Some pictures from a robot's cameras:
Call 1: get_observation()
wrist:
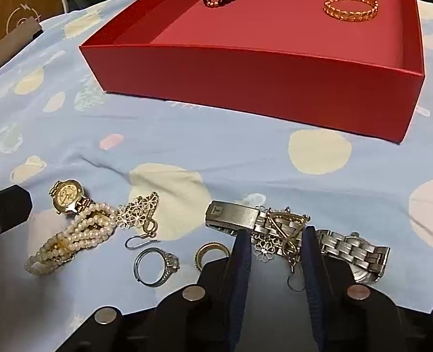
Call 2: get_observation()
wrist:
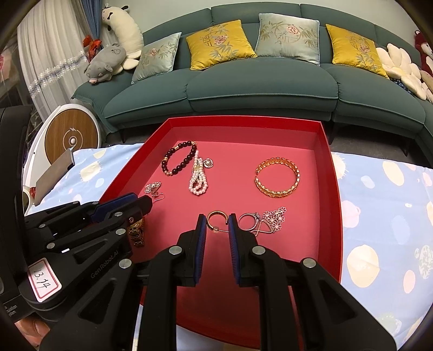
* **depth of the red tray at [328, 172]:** 14.0 cm.
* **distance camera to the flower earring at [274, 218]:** 16.0 cm.
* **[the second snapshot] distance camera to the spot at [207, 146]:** 26.3 cm.
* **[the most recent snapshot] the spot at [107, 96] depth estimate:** 93.8 cm.
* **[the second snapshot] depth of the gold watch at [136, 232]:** 16.2 cm.
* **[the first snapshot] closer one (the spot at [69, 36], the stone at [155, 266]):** The stone at [155, 266].
